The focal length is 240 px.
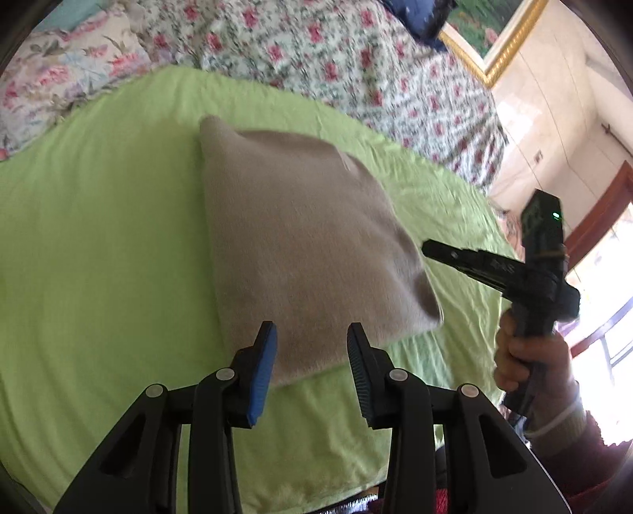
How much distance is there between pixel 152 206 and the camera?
19.9 centimetres

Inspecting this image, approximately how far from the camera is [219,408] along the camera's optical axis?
0.06 meters

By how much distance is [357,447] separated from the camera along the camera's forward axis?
0.16 meters

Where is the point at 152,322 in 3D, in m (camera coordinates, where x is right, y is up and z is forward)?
(-0.115, -0.042, 0.146)

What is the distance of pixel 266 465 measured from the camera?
124mm

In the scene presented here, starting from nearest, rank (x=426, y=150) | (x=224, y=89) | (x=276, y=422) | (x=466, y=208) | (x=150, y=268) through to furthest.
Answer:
(x=276, y=422) → (x=150, y=268) → (x=224, y=89) → (x=466, y=208) → (x=426, y=150)

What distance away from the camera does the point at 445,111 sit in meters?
0.60

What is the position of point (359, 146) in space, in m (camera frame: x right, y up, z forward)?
(0.108, 0.270, 0.506)

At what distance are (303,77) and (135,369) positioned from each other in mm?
630

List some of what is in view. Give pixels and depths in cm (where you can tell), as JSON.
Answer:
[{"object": "flowered quilt", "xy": [336, 59], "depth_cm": 43.1}, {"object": "green sheet", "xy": [99, 237]}]

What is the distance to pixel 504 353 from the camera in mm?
187

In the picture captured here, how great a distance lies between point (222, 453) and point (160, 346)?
0.421 ft

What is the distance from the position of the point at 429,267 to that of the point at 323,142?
255mm

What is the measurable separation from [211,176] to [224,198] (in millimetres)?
39

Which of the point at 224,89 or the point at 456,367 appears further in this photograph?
the point at 224,89

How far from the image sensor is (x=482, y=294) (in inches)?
14.53

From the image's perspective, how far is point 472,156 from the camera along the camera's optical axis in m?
0.75

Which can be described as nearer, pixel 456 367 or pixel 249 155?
pixel 249 155
